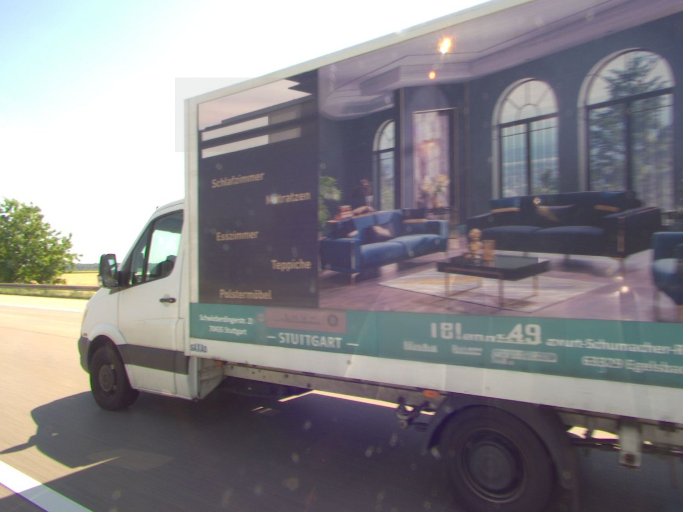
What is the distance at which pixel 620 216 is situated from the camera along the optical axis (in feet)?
6.85

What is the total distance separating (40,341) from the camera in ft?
33.2

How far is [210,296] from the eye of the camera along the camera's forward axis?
404cm

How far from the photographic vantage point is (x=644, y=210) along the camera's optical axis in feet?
6.67

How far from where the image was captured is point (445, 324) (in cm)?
260

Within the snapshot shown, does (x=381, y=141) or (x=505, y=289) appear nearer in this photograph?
(x=505, y=289)

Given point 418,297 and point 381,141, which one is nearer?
point 418,297

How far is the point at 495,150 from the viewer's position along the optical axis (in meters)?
2.47

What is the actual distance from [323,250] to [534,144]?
5.00ft

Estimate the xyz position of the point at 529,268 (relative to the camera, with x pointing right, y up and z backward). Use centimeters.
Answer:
(103, -7, -233)

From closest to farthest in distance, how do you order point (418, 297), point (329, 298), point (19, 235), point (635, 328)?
1. point (635, 328)
2. point (418, 297)
3. point (329, 298)
4. point (19, 235)

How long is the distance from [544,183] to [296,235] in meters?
1.75

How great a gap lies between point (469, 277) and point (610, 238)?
75 cm

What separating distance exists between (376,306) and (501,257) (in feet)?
2.84

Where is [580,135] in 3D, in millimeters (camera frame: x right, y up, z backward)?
(1239, 605, -2220)

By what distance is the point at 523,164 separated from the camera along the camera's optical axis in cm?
236

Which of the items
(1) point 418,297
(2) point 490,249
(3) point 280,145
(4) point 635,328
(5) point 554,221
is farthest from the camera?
(3) point 280,145

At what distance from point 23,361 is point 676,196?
9.32m

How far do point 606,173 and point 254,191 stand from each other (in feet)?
8.95

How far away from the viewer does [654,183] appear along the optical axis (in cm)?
205

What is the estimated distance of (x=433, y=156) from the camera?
8.77ft

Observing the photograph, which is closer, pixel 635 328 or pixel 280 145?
pixel 635 328

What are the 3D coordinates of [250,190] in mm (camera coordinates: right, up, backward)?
(-796, 558, -3970)
